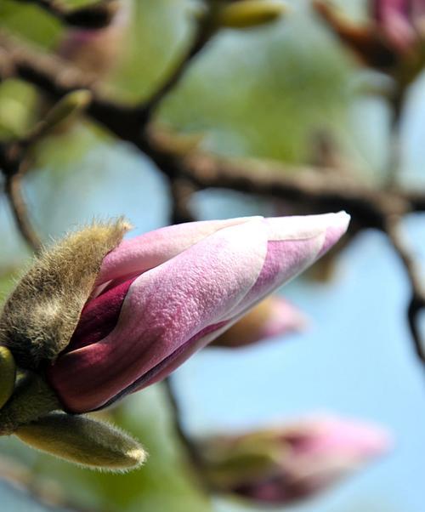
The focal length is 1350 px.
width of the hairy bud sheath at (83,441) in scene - 0.8 cm
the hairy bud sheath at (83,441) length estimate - 2.3 cm
